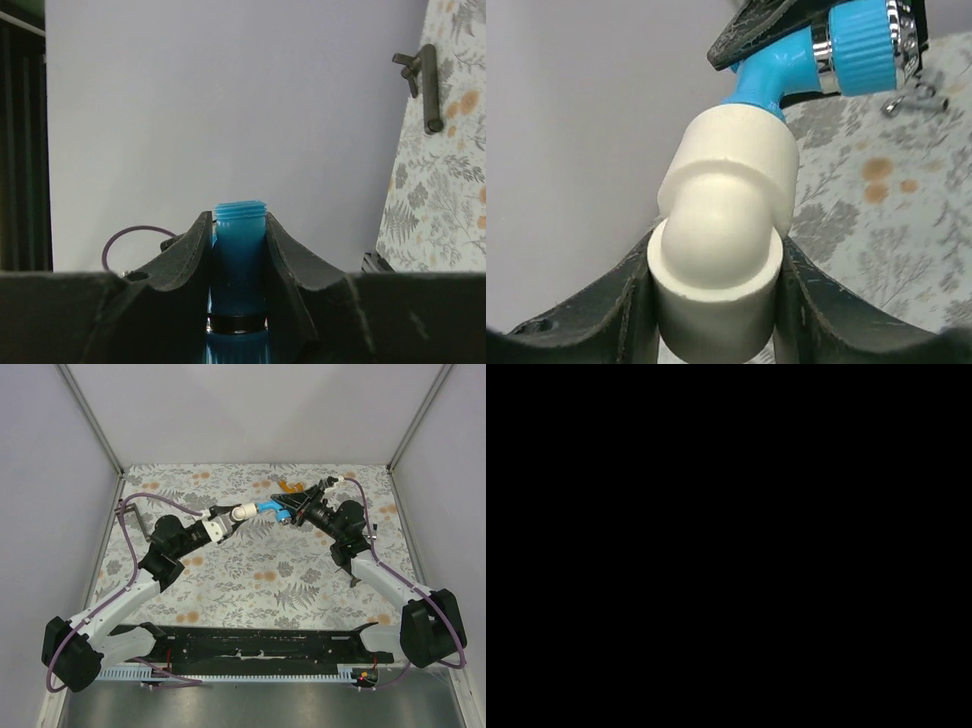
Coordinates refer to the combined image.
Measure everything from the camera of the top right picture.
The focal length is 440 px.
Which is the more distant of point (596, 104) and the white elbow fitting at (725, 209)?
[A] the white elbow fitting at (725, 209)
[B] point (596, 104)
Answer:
B
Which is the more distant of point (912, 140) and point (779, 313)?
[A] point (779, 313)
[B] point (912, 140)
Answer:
B
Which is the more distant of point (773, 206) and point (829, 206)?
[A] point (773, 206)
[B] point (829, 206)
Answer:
B
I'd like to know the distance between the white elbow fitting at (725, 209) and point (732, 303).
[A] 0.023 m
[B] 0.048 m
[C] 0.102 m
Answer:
A
